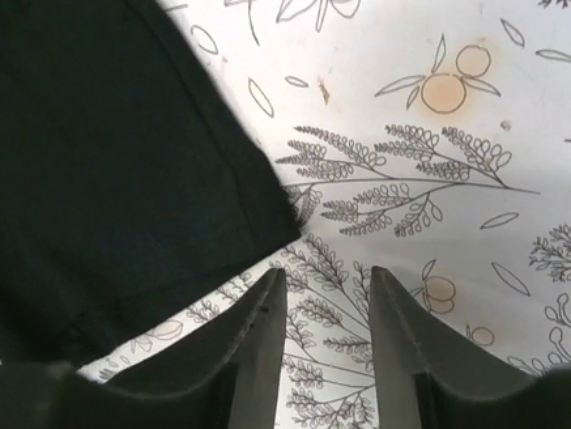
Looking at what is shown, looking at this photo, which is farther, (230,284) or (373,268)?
(230,284)

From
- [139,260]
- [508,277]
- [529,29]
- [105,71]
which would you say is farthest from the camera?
[139,260]

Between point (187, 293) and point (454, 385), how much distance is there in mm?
149

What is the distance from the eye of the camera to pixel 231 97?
163mm

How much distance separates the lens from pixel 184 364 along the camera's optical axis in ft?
0.27

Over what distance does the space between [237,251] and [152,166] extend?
0.138 ft

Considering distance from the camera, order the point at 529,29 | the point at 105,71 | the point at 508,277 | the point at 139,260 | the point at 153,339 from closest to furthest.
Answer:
1. the point at 529,29
2. the point at 508,277
3. the point at 105,71
4. the point at 139,260
5. the point at 153,339

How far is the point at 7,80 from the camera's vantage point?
0.655ft

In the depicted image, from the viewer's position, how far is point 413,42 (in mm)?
130

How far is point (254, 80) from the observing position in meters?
0.16

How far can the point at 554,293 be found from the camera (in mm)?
139

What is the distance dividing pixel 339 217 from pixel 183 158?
0.06 metres

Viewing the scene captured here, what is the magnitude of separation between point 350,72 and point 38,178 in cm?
13.8

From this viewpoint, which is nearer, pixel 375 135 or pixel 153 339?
pixel 375 135

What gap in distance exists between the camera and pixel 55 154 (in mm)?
203

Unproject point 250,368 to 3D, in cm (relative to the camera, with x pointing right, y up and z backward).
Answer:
(-0.6, -2.5, -8.5)

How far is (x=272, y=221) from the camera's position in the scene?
16.9 cm

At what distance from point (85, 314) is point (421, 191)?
160 millimetres

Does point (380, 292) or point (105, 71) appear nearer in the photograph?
point (380, 292)

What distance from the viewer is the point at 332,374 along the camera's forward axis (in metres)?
0.19

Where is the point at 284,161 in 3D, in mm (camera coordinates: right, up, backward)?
(0, 17, -163)

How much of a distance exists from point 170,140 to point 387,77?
7.7cm

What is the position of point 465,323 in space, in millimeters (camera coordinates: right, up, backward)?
(56, -34, -156)
